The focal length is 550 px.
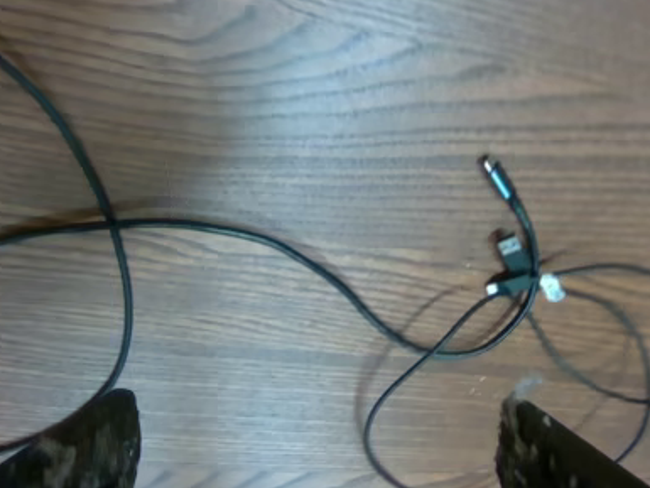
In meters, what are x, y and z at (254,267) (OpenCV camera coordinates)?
(-0.041, 0.014, 0.321)

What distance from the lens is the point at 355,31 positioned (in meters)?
0.291

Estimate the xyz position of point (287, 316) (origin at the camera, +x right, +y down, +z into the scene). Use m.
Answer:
(-0.023, 0.044, 0.335)

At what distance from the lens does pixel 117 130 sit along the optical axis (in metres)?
0.282

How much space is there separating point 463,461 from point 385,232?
19.2cm

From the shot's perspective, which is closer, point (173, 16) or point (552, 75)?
point (173, 16)

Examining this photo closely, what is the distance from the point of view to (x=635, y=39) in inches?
12.89

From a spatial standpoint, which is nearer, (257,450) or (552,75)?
(552,75)

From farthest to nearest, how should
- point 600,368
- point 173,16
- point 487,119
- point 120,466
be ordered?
point 600,368 > point 487,119 > point 173,16 > point 120,466

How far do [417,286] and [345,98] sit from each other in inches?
4.96

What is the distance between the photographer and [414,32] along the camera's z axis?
0.298 meters

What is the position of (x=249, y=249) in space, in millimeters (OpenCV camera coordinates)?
(-44, 3, 317)

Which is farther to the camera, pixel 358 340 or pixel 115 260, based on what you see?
pixel 358 340

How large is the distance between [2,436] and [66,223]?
136mm

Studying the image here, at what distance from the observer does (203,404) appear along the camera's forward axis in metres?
0.342

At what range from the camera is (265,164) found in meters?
0.303

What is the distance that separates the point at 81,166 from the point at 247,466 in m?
0.216

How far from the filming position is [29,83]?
0.264m

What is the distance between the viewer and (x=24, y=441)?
1.063ft

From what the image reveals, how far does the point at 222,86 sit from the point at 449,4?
13.3cm

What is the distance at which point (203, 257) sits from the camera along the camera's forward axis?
1.025 feet

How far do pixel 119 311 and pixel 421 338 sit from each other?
188 millimetres

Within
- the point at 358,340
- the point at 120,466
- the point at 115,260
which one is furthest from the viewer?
the point at 358,340
